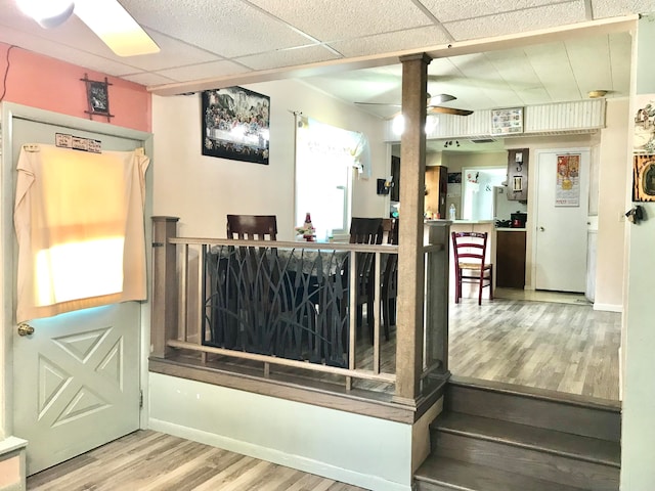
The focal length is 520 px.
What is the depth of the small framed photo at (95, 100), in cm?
313.3
